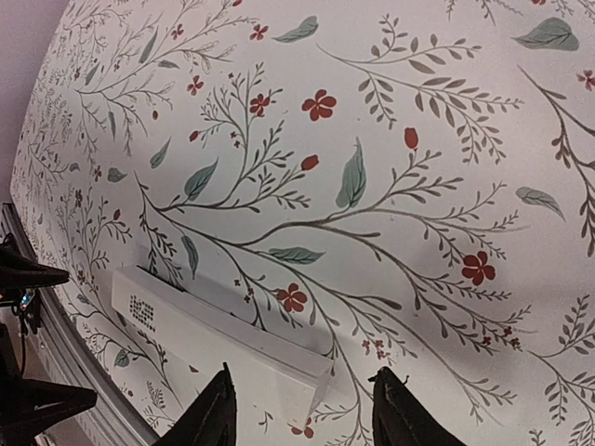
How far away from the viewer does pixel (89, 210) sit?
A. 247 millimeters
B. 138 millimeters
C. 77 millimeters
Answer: A.
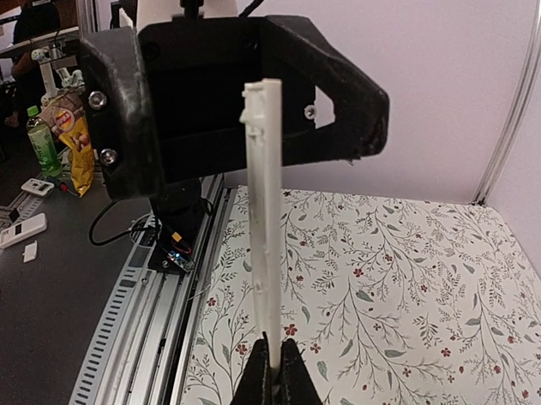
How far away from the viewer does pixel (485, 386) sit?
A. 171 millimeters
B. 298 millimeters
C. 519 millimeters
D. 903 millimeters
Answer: B.
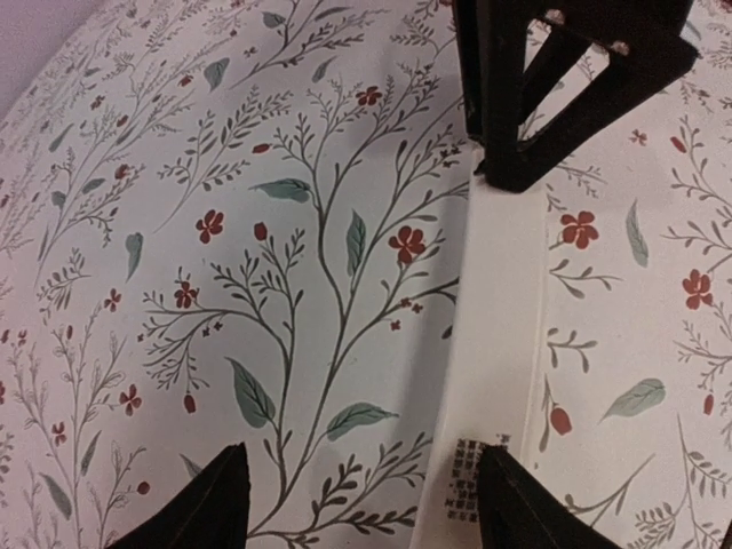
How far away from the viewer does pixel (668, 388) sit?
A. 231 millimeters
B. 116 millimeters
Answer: B.
